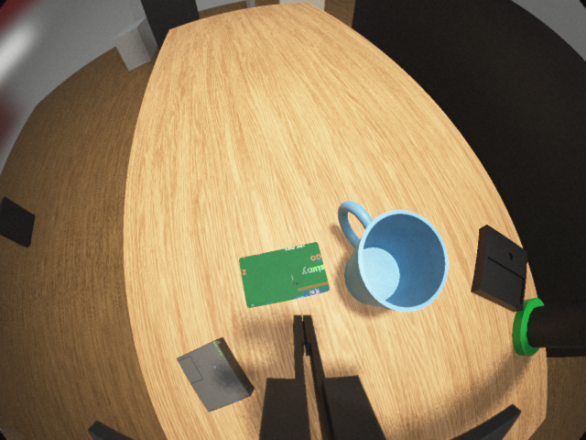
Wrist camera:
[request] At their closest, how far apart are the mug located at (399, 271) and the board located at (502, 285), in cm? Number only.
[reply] 11
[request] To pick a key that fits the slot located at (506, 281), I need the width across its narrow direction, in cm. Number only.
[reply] 4
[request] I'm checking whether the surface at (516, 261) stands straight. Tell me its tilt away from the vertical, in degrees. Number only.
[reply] 88
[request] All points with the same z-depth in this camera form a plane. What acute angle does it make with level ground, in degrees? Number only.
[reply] 22
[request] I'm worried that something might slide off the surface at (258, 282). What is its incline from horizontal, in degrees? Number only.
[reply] 0
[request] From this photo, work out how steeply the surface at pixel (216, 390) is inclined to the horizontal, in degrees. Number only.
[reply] 0
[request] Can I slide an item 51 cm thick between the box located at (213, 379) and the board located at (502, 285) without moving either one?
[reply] no
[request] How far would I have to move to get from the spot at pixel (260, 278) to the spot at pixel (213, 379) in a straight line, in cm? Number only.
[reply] 11
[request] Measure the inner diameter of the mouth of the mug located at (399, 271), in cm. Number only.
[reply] 7
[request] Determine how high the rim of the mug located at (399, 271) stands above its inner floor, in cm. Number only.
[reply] 7
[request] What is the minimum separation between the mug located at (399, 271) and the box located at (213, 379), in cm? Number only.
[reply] 13
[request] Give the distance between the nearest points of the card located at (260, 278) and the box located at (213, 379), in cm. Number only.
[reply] 4
